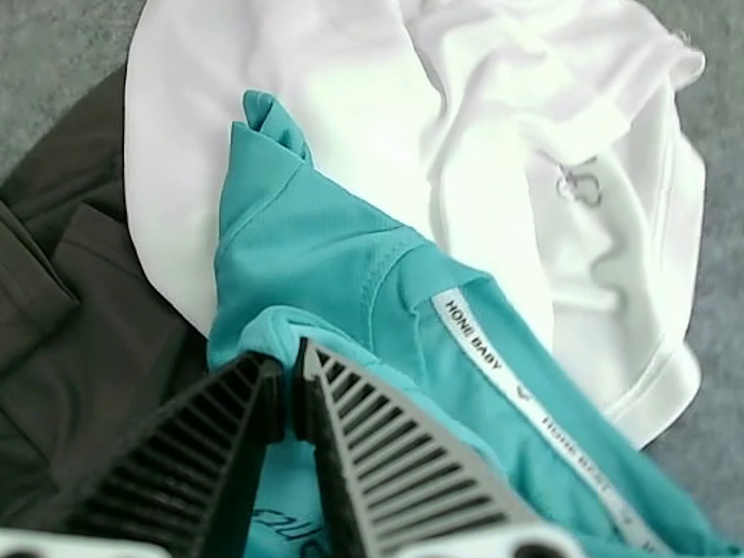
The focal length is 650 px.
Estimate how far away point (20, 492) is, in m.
0.23
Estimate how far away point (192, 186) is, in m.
0.25
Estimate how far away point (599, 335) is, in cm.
24.0
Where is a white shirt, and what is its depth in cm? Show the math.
Pixel: (452, 65)
Opposite edges: (129, 73), (700, 221)
Apparent size = √((700 - 129)² + (221 - 73)²) = 590 px
Real size ≈ 23.6 cm
Depth = focal length × real size / apparent size = 650 × 23.6 / 590 = 26.0 cm
